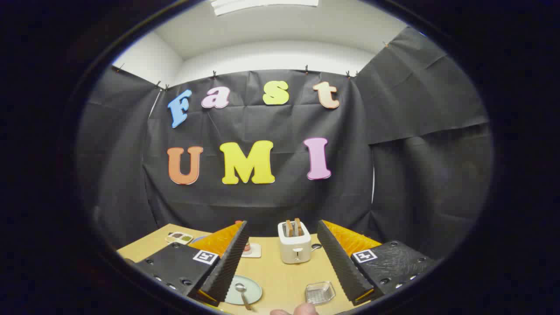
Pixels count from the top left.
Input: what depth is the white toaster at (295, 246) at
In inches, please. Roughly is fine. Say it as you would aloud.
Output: Sixteen inches
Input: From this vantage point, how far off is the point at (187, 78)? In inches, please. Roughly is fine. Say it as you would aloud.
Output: Thirty-five inches
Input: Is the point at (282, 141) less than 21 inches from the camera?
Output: No
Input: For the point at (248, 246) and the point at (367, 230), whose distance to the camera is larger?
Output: The point at (367, 230)
